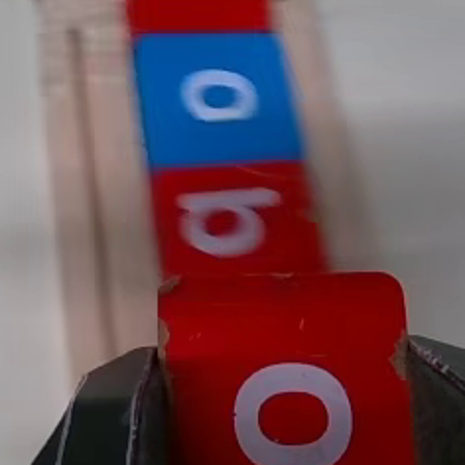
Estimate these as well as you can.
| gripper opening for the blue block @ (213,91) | 3.1 cm |
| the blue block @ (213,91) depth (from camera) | 15.4 cm |
